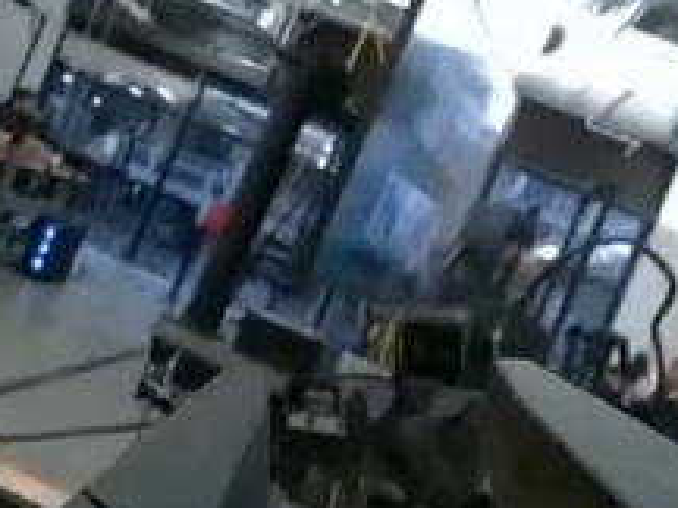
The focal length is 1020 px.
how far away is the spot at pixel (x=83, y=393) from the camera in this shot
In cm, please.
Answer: Approx. 449.6 cm
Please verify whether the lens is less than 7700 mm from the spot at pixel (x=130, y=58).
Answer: Yes
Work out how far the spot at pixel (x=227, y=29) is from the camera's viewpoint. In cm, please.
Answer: Approx. 539.7 cm
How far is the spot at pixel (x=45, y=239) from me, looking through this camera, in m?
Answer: Approx. 5.545 m
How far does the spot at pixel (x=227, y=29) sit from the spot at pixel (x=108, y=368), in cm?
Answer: Approx. 189.4 cm
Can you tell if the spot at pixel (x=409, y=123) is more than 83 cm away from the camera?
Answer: Yes
